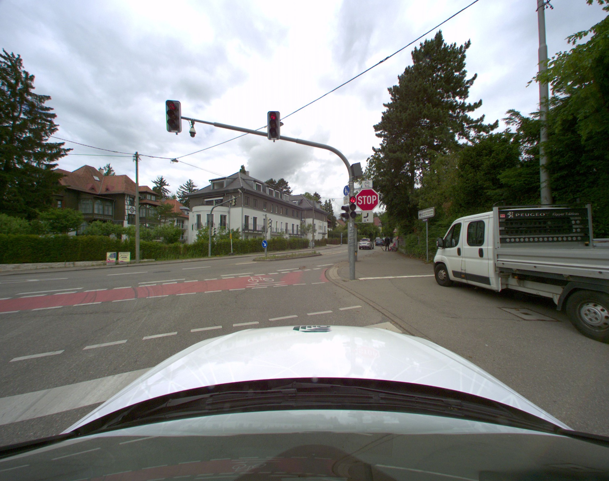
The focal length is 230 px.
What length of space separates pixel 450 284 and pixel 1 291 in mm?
15037

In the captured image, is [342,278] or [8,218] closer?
[342,278]

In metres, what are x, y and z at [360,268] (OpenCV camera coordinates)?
(2.71, 1.52, 12.01)

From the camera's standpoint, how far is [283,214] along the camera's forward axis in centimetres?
4745

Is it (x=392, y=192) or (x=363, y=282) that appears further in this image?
(x=392, y=192)

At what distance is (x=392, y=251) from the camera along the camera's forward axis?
83.3ft

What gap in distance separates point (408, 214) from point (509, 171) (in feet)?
37.7

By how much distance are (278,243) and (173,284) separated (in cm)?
2535

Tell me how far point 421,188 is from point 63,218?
36.2 m

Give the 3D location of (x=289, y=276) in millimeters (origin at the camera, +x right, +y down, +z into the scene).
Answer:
(-846, 1591, 9821)

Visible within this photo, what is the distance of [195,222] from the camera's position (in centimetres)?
3570

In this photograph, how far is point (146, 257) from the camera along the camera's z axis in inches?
873

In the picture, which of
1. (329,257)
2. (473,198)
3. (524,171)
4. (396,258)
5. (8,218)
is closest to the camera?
(524,171)

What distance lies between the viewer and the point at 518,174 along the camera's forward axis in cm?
761

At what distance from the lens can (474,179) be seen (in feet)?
29.5

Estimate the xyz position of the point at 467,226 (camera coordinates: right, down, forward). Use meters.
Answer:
(4.27, -0.33, 6.15)

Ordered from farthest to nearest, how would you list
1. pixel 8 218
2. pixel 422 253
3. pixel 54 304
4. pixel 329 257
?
1. pixel 8 218
2. pixel 329 257
3. pixel 422 253
4. pixel 54 304

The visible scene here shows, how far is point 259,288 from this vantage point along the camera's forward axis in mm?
7233

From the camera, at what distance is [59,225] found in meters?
24.9

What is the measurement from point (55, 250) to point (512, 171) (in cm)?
3016

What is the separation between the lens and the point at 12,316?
492 centimetres

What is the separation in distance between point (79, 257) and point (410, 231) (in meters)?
28.0
